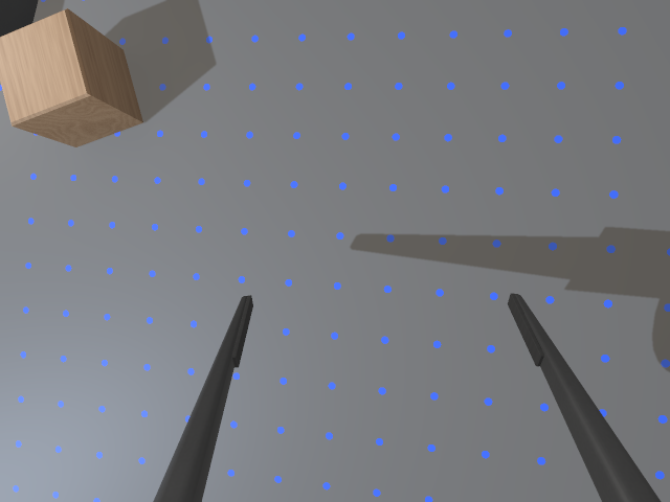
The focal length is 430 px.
gripper has to go right for the cube at pixel (66,81)? No.
Looking at this photo, what's the depth of the cube at pixel (66,81), in centimeters? 18.0 cm.
nearest to the jaws — the spot at pixel (140,333) or the spot at pixel (406,231)? The spot at pixel (406,231).
My fingers vs the spot at pixel (626,316): how far apart, left to right, in centimeters? Right: 10.6 cm.
